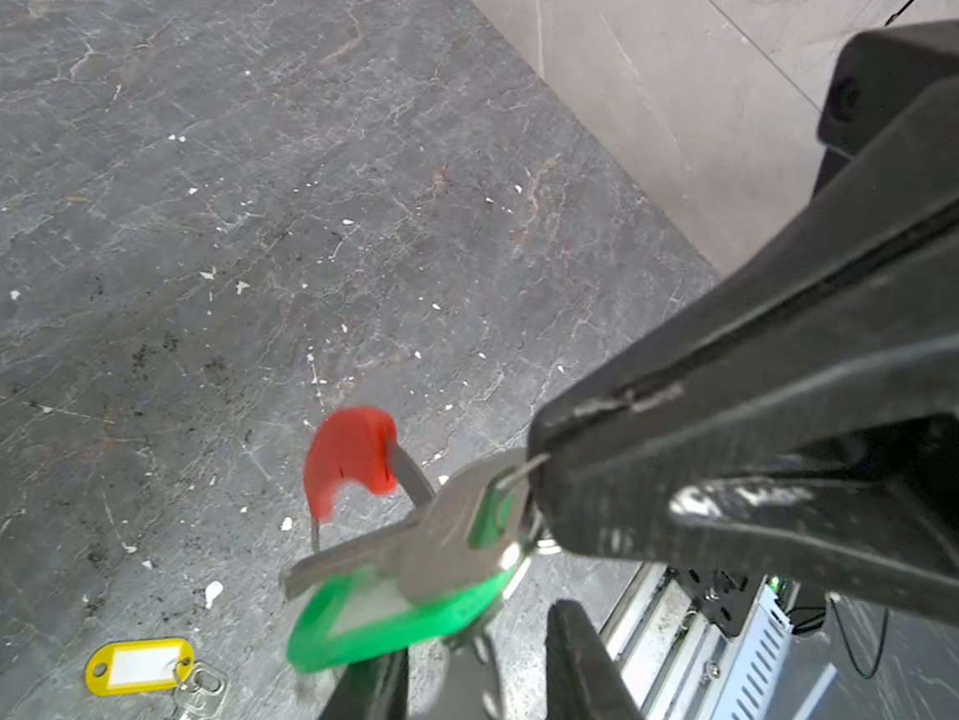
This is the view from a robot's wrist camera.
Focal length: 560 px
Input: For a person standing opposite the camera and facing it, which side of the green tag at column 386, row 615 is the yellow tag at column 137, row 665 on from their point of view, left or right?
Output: Right
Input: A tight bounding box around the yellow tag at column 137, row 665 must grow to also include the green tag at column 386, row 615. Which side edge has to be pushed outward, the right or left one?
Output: Right
